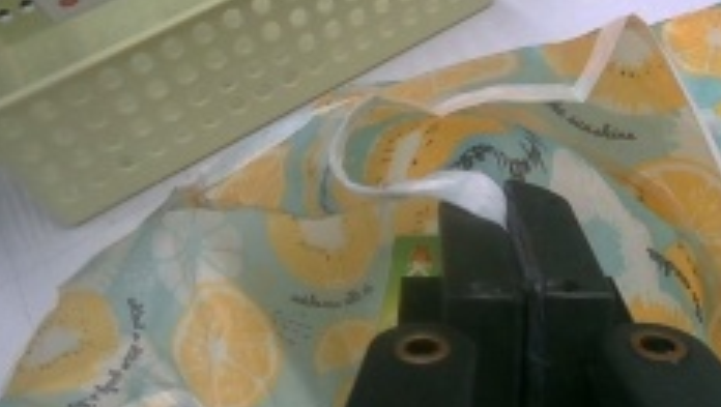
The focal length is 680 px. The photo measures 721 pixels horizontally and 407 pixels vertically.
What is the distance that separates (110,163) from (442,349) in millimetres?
291

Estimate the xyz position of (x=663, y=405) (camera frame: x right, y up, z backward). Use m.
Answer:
(0.029, -0.019, -0.062)

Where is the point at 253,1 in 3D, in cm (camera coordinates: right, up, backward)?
(-4.8, 9.3, -31.7)

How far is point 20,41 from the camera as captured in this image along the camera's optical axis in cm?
47.2

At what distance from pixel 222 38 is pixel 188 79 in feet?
0.083

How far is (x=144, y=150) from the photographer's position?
13.37 inches

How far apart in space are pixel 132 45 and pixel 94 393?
0.143m

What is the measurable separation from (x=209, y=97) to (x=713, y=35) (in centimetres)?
24.6

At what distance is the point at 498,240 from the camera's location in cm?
9.8

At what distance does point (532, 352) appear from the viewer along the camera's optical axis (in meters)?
0.080

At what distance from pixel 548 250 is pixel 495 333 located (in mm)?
15

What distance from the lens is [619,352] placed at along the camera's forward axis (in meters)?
0.070

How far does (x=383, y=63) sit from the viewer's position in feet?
1.241

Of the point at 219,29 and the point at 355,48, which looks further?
the point at 355,48

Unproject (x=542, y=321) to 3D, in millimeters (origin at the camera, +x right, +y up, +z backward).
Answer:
(22, -14, -78)

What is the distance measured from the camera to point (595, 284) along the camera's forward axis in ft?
0.260

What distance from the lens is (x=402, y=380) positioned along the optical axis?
0.226 ft

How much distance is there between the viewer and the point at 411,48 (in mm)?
382

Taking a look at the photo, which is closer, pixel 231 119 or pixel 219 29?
pixel 219 29

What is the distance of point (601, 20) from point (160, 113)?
23.8cm
